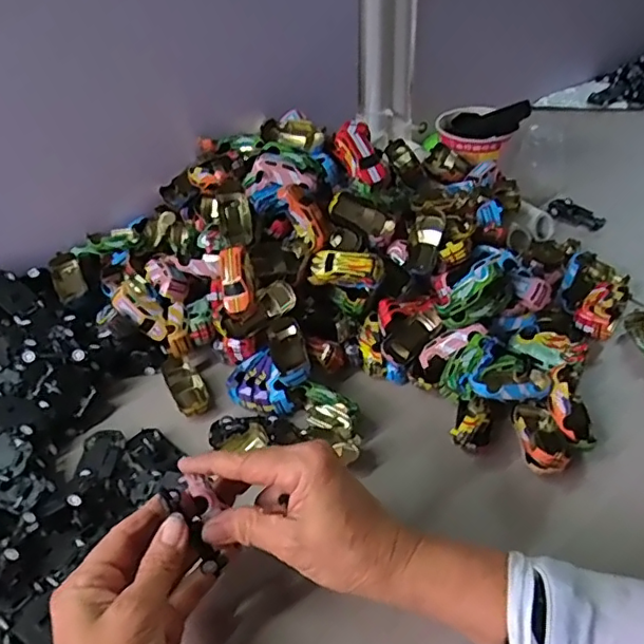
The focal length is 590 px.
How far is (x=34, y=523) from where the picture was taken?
0.404 meters

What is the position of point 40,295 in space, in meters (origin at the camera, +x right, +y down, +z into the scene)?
(-0.267, -0.026, 0.563)

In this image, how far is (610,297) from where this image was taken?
52.2cm

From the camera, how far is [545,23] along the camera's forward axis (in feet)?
3.322

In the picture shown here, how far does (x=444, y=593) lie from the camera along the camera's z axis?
313 millimetres

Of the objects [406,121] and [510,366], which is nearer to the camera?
[510,366]

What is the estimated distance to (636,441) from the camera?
17.54 inches

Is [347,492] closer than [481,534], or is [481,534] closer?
[347,492]

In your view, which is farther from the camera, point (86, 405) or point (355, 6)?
point (355, 6)

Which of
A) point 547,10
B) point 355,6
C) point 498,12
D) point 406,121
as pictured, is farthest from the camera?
point 498,12

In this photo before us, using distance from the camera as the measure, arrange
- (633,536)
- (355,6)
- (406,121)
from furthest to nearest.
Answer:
(406,121) > (355,6) > (633,536)

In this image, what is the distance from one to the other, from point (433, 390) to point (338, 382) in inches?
3.14

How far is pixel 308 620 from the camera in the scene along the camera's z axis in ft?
1.194

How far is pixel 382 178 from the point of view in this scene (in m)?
0.521

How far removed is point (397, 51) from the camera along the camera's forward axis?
679 millimetres

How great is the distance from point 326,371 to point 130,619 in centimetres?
25.8

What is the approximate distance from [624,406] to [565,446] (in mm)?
78

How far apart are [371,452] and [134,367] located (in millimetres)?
230

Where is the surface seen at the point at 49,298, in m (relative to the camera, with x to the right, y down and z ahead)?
(-0.259, -0.023, 0.564)

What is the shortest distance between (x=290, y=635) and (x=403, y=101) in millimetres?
593

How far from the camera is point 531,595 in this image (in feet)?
0.998

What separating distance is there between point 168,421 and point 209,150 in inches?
11.06

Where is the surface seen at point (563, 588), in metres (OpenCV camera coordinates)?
(0.123, 0.136, 0.302)
